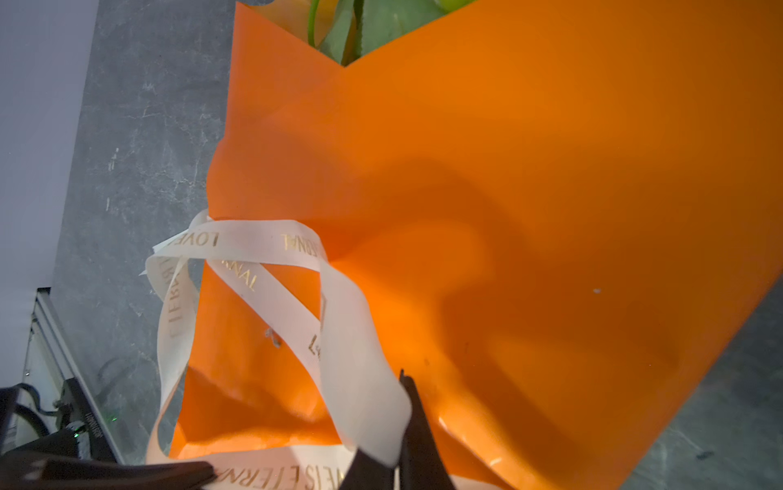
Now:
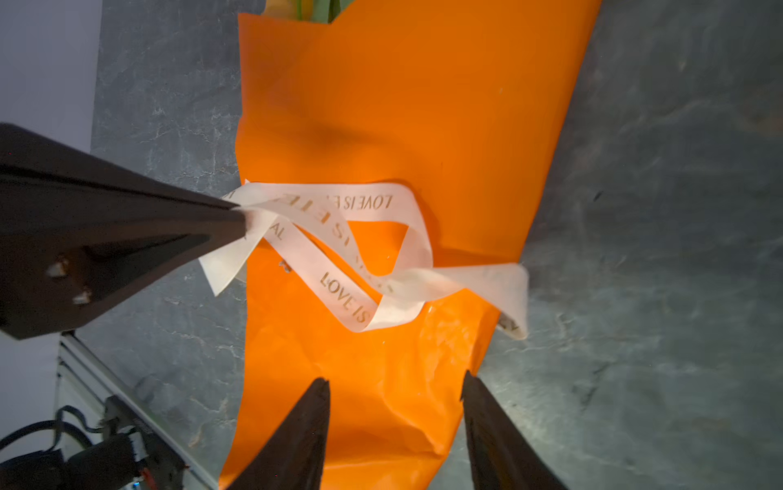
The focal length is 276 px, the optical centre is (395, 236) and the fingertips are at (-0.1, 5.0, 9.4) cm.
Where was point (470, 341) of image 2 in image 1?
out of view
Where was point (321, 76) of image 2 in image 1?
[321, 136]
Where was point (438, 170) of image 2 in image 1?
[459, 349]
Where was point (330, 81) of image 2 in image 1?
[331, 146]
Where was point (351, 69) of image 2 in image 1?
[362, 141]
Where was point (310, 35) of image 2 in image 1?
[319, 71]
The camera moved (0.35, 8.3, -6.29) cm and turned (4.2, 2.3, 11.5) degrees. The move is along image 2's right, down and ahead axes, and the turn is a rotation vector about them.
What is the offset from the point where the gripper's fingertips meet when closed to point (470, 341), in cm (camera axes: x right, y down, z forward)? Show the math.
In image 1: out of view, so can't triangulate
Depth by eye ≈ 16.2 cm
Right of the camera ≈ 4.4 cm
Down from the camera ≈ 5.8 cm
Offset = (right, down, depth) − fingertips = (4.4, 5.8, 16.2) − (-0.1, 5.0, 9.4) = (4.5, 0.8, 6.8) cm
Is that point where the fingertips would close? no
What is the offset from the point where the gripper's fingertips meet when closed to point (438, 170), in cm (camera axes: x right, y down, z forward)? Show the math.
In image 1: (459, 349)
Lens distortion: small
Without the rotation = (459, 349) rotated by (-4.2, -2.3, -11.5) degrees = (473, 357)
Disparity in y = 357 − 170 = 187 px
Pixels from centre = 357 − 236 = 121 px
Depth = (focal length × move down − pixels from centre × move ahead) ÷ disparity = (276 × 8.3 − 121 × (-6.29)) ÷ 187 = (2290.8 − (-761.09)) ÷ 187 = 3051.89 ÷ 187 = 16.3 cm
Right of the camera ≈ 2.5 cm
Down from the camera ≈ -3.6 cm
Offset = (right, down, depth) − fingertips = (2.5, -3.6, 16.3) − (-0.1, 5.0, 9.4) = (2.6, -8.6, 6.9) cm
Is that point where the fingertips would close? no
